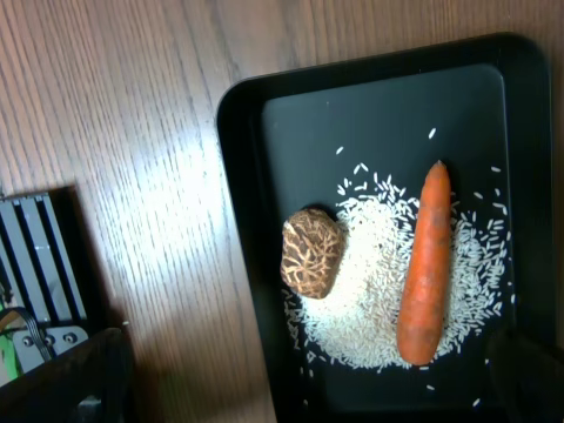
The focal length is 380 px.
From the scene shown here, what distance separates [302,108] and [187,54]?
88mm

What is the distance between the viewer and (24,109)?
0.303 m

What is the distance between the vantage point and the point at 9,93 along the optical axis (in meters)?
0.302

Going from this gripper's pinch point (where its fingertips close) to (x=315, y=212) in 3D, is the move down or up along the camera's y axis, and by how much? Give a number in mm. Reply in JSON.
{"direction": "up", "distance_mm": 34}

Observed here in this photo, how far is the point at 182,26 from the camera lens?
26.2cm

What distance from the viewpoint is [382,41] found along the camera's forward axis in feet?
0.781

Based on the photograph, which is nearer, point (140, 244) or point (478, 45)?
point (478, 45)

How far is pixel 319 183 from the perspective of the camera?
265 millimetres

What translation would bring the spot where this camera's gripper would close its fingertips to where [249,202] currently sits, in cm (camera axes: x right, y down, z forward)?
(-2.8, -4.0, 16.9)

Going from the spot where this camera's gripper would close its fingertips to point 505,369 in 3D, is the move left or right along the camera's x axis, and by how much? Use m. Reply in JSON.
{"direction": "right", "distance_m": 0.046}

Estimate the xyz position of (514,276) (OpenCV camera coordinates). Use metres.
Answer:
(0.161, 0.045, 0.251)

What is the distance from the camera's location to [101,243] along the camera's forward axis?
0.318m

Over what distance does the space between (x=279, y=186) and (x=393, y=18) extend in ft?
0.431

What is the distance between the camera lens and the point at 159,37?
268 mm

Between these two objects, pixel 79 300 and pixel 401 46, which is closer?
pixel 401 46

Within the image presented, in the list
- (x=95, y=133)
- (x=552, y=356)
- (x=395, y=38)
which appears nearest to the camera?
(x=552, y=356)

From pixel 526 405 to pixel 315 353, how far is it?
0.758 feet

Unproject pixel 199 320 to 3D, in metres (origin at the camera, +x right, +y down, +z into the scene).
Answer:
(-0.067, 0.089, 0.317)

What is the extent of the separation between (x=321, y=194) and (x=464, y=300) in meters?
0.127

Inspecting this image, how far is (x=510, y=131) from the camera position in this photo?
229mm

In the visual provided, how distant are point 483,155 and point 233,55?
0.178m

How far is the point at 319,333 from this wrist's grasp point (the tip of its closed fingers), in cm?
20.7

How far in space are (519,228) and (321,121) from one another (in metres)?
0.149

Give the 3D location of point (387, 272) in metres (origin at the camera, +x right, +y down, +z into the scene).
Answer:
(0.075, 0.043, 0.265)

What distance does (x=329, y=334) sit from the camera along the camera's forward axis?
0.290 meters

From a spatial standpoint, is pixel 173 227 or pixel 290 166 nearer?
pixel 290 166

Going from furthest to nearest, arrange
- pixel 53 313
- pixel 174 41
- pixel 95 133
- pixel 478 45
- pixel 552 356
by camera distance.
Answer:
pixel 53 313
pixel 95 133
pixel 174 41
pixel 478 45
pixel 552 356
